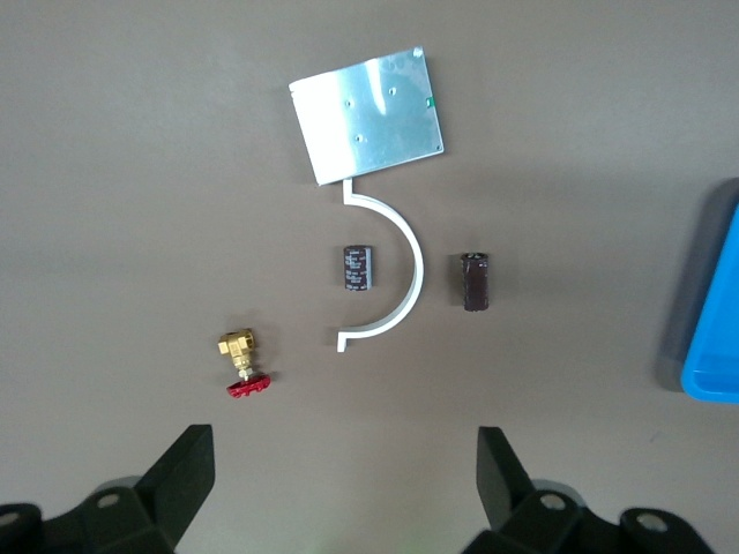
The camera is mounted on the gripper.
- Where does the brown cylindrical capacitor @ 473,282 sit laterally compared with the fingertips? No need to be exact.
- 121mm to the right
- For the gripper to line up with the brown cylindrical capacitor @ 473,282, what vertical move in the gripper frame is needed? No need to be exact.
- 33mm up
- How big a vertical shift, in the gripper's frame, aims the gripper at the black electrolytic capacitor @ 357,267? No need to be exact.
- 50mm up
